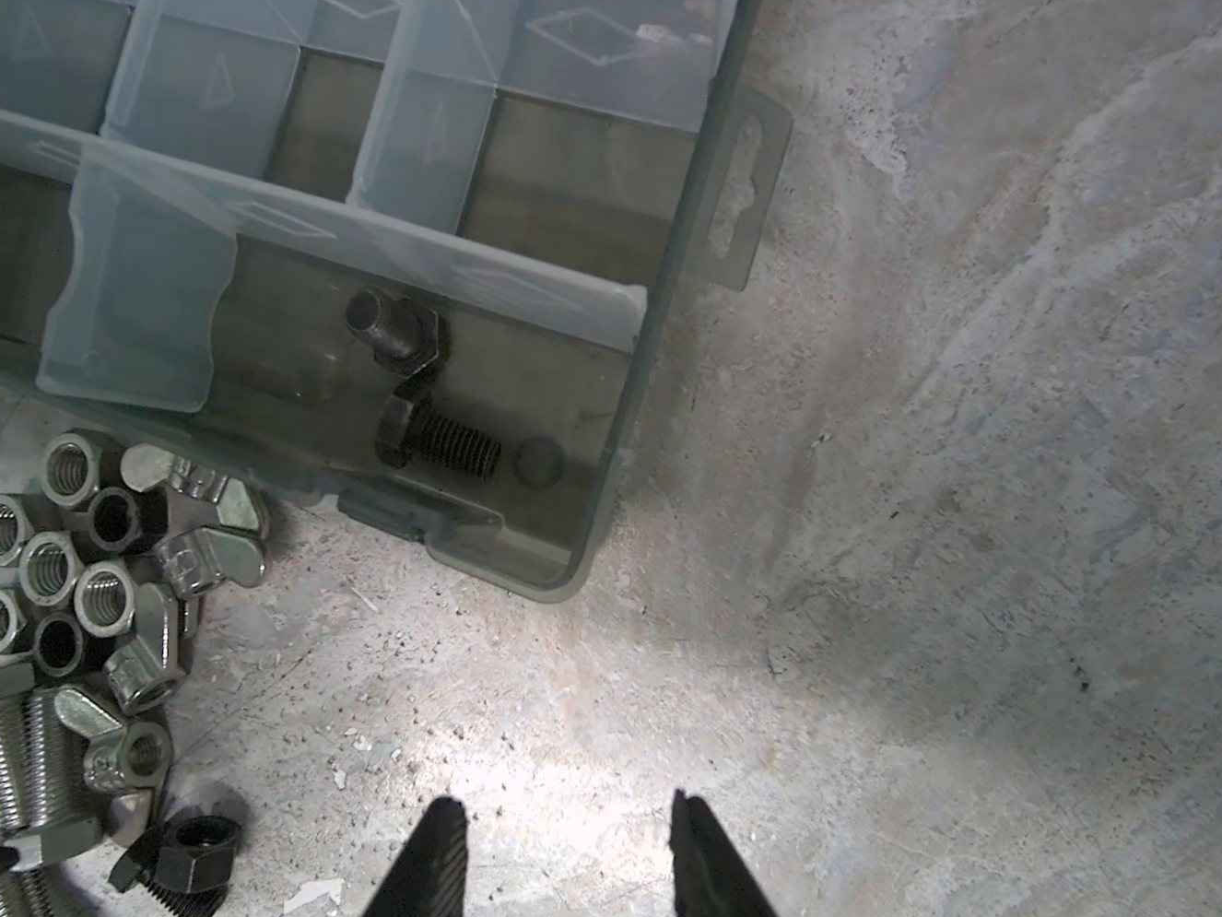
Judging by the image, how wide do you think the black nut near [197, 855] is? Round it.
2 cm.
